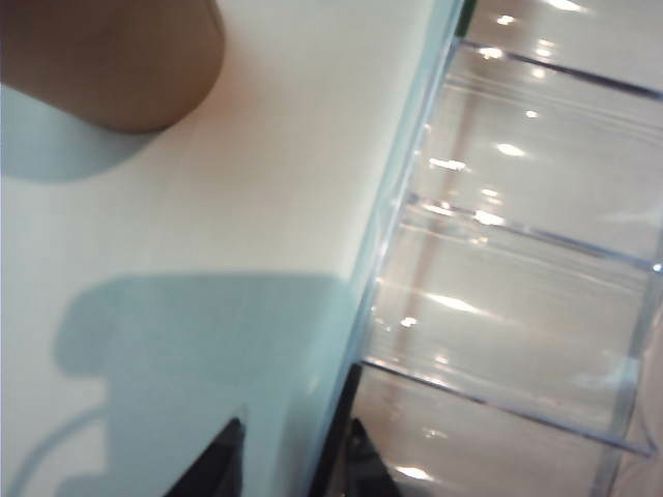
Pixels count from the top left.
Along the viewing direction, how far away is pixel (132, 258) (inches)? 5.1 in
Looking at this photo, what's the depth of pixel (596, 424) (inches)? 4.7 in
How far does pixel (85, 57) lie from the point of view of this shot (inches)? 3.6 in
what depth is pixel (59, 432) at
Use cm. 12.6 cm
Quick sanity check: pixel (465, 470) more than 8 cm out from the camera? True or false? true
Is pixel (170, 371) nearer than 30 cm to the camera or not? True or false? true
